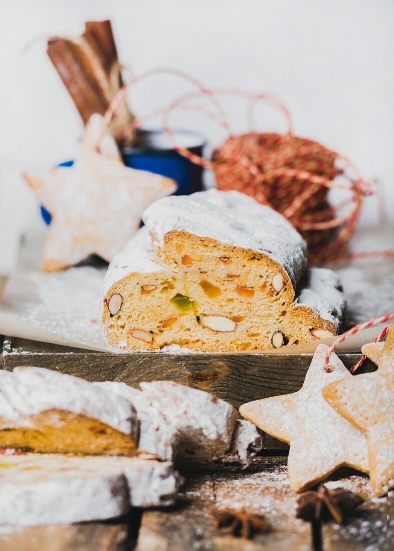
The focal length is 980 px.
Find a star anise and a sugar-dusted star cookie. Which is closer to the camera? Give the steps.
Star anise: at (327, 504), depth ≈ 41.5 cm
Sugar-dusted star cookie: at (94, 201), depth ≈ 60.7 cm
Compare the depths: 41.5 < 60.7
Closer: star anise
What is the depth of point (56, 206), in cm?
61.6
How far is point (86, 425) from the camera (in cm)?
41.9
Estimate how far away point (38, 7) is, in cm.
76.0
